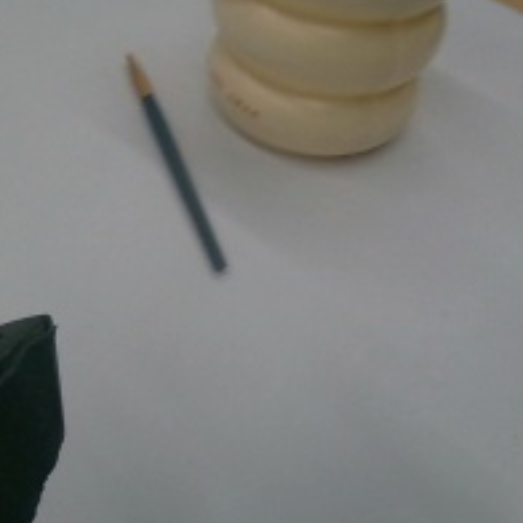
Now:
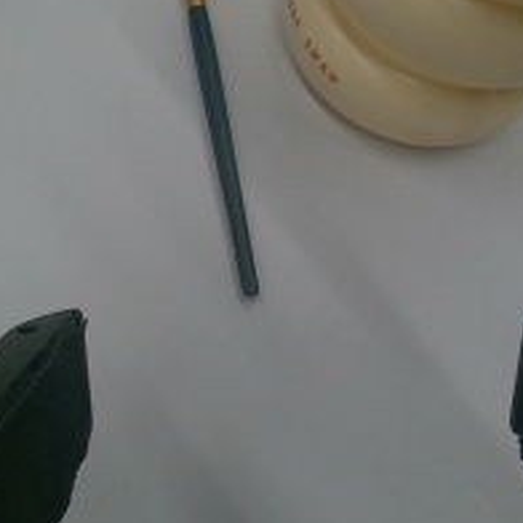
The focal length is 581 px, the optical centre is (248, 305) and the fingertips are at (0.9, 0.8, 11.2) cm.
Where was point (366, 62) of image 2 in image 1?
[274, 95]
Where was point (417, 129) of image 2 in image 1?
[325, 136]
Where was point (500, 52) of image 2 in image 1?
[362, 57]
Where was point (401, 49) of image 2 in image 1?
[293, 74]
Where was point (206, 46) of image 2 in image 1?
[158, 120]
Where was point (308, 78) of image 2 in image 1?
[239, 127]
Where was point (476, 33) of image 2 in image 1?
[345, 52]
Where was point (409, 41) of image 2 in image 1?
[296, 65]
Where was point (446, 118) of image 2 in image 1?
[345, 123]
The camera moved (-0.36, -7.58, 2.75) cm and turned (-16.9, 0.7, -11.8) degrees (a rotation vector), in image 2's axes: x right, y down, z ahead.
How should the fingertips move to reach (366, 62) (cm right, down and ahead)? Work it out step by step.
Match in image 1: (274, 95)
Lens distortion: small
With the camera's turn undone = (274, 95) rotated by (16.9, -0.7, 11.8) degrees = (340, -116)
Shift in y = -116 - 62 = -178 px
Pixels from centre = -116 - 305 = -421 px
Depth = (focal length * move down - pixels from centre * move ahead) / shift = (581 * (-7.58) - (-421) * 2.75) / (-178) = (-4403.98 - (-1157.75)) / (-178) = -3246.23 / (-178) = 18.2 cm
Right of the camera = (x - centre x) * depth / focal length = (366 - 248) * 18.2 / 581 = 3.7 cm
Down from the camera = (y - centre y) * depth / focal length = (62 - 305) * 18.2 / 581 = -7.6 cm
Offset = (right, down, depth) - fingertips = (3.7, -7.6, 18.2) - (0.9, 0.8, 11.2) = (2.8, -8.4, 7.0) cm
Would closing now pinch that exact spot? no
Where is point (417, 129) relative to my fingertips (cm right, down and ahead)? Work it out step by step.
Match in image 1: (325, 136)
Lens distortion: small
With the camera's turn undone = (325, 136) rotated by (16.9, -0.7, 11.8) degrees = (385, -49)
Shift in y = -49 - 129 = -178 px
Pixels from centre = -49 - 305 = -354 px
Depth = (focal length * move down - pixels from centre * move ahead) / shift = (581 * (-7.58) - (-354) * 2.75) / (-178) = (-4403.98 - (-973.5)) / (-178) = -3430.48 / (-178) = 19.3 cm
Right of the camera = (x - centre x) * depth / focal length = (417 - 248) * 19.3 / 581 = 5.6 cm
Down from the camera = (y - centre y) * depth / focal length = (129 - 305) * 19.3 / 581 = -5.8 cm
Offset = (right, down, depth) - fingertips = (5.6, -5.8, 19.3) - (0.9, 0.8, 11.2) = (4.7, -6.6, 8.1) cm
Would closing now pinch that exact spot? no
